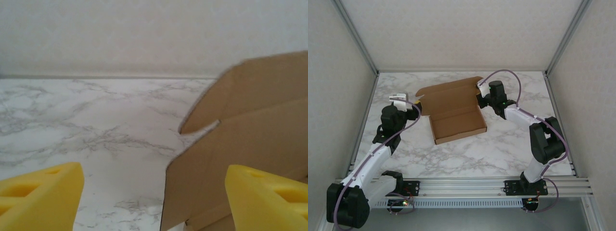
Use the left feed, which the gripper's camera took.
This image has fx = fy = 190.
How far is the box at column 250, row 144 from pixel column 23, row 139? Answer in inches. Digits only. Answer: 14.9
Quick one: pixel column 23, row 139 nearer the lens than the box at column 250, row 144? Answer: no
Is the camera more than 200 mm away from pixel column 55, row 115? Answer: yes
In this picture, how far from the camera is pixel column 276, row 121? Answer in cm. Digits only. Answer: 18.1
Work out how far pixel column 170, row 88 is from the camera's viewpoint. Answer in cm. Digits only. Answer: 50.7
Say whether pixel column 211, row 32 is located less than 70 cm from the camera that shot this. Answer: yes
